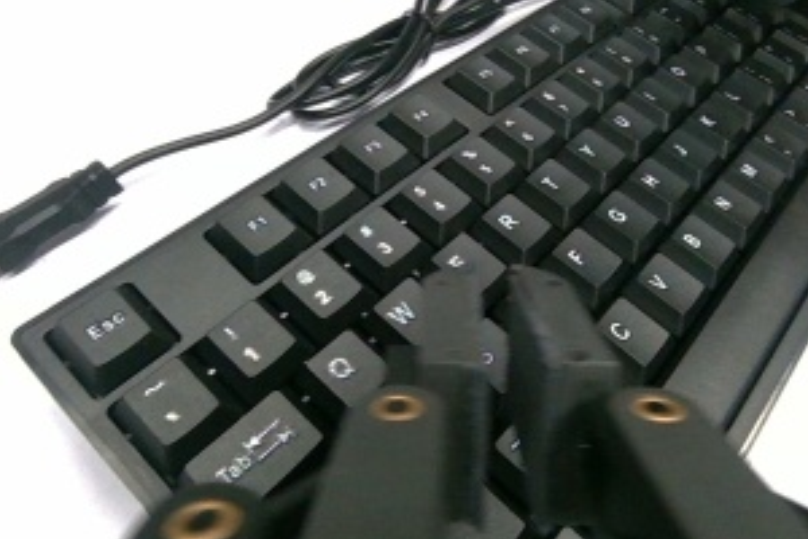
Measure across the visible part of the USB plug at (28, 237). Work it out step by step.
True size ≈ 1.2 cm
Edge pixels: (11, 210), (39, 253)
Apparent size = √((39 − 11)² + (253 − 210)²) = 51 px
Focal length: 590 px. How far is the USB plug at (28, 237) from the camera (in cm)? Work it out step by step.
Distance = focal length × true size ÷ apparent size = 590 × 1.2 ÷ 51 = 13.9 cm
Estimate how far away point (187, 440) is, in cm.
10.9
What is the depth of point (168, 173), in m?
0.169
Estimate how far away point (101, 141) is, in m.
0.172
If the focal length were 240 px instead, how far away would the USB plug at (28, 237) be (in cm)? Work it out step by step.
Distance = focal length × true size ÷ apparent size = 240 × 1.2 ÷ 51 = 5.6 cm
